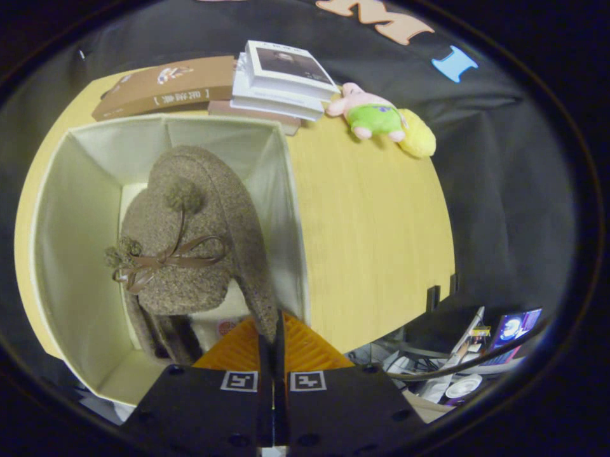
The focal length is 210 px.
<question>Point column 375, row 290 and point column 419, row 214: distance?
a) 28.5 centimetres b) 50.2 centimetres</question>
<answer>a</answer>
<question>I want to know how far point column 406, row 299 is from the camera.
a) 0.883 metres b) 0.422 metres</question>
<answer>b</answer>
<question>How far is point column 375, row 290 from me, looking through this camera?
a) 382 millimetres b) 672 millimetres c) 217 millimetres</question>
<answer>a</answer>
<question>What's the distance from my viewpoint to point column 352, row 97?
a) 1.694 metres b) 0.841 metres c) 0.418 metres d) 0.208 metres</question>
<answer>c</answer>
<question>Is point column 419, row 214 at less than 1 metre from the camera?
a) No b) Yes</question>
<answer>b</answer>
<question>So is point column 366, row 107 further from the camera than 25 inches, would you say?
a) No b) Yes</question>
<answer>a</answer>
